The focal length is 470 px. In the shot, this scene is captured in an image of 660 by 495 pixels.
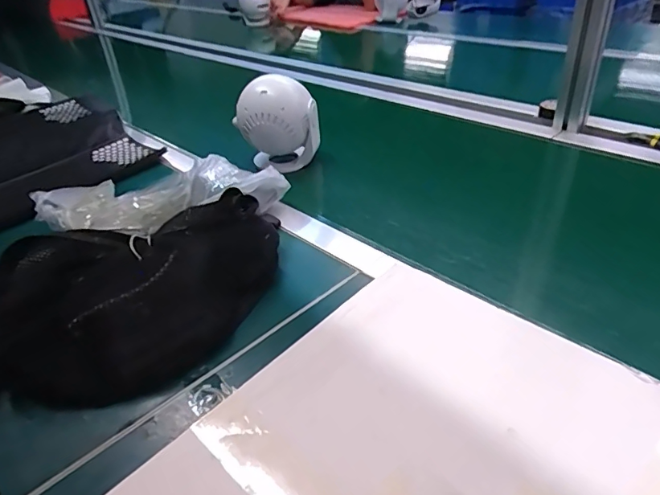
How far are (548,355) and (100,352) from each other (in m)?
0.370

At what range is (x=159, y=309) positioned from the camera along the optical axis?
0.411 m

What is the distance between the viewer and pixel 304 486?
1.053ft

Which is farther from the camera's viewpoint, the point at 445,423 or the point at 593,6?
the point at 593,6

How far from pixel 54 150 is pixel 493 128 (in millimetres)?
751

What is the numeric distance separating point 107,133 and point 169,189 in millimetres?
335

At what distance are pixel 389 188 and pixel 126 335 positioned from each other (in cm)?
52.8

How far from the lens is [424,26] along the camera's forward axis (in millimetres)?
1651

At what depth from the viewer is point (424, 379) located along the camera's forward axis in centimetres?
38.2

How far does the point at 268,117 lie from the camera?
663 mm

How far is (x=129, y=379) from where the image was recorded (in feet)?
1.281

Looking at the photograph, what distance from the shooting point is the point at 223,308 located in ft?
1.427

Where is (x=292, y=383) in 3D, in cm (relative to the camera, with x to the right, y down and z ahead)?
(-3.1, 11.2, 38.5)

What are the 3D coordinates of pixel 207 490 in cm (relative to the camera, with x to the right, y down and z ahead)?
(-8.3, 16.5, 32.0)

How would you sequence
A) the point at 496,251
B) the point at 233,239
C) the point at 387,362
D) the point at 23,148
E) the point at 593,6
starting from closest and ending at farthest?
the point at 387,362
the point at 233,239
the point at 593,6
the point at 23,148
the point at 496,251

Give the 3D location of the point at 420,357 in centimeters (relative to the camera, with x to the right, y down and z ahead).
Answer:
(7.8, 9.4, 40.1)

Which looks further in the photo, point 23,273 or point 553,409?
point 23,273

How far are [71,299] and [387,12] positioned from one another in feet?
4.985

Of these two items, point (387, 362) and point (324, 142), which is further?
point (324, 142)

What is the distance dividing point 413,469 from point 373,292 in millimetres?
184

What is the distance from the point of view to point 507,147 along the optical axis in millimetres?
819

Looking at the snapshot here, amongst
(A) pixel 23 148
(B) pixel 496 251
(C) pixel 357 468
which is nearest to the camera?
(C) pixel 357 468

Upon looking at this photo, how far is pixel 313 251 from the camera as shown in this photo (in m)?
0.554
